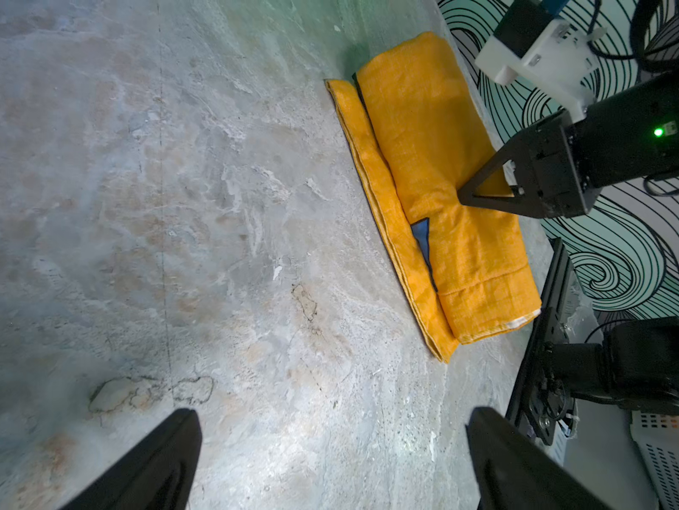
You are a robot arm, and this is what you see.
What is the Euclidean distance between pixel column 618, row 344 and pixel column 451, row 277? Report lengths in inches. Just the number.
9.7
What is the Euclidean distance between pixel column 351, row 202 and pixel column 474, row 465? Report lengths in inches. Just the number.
8.1
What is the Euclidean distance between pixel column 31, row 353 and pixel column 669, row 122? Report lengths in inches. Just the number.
14.5
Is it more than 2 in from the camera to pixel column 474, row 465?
yep
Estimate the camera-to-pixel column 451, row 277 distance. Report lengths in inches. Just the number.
11.5
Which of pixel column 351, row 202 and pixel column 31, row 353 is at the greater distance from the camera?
pixel column 351, row 202
